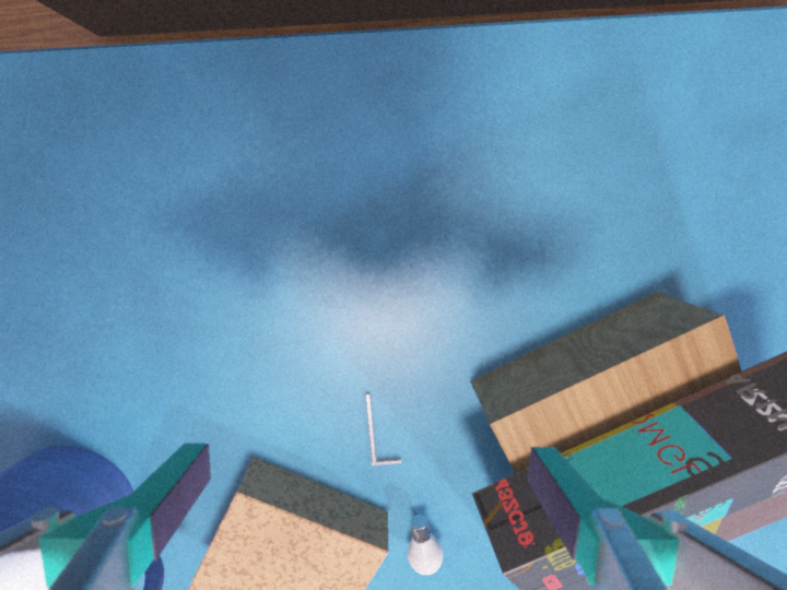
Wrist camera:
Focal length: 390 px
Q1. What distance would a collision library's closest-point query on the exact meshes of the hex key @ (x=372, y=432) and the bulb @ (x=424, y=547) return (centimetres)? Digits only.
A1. 3.8

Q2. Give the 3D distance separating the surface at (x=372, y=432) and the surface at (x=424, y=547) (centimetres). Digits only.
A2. 8.2

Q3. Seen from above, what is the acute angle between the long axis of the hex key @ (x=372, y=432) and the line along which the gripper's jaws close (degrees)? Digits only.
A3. 84

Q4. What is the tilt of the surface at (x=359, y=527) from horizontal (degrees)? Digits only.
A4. 90

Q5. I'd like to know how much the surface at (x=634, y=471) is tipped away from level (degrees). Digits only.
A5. 64

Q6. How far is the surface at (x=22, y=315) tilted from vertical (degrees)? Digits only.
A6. 90

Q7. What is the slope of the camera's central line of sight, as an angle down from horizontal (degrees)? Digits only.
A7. 76

